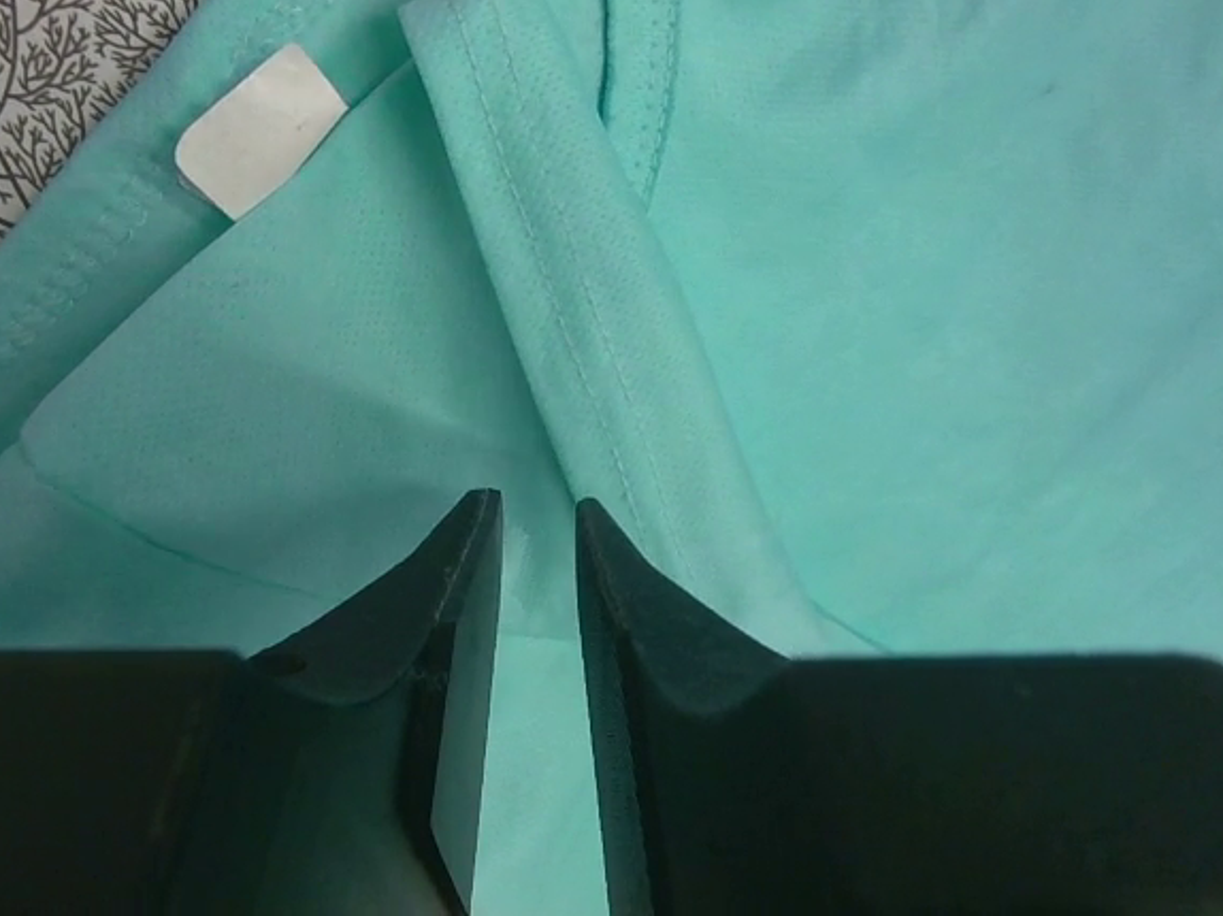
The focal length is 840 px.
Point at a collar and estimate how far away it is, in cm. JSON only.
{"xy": [557, 299], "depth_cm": 14.3}
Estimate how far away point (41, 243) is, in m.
0.126
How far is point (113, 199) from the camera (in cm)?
12.7
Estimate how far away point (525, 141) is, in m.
0.132
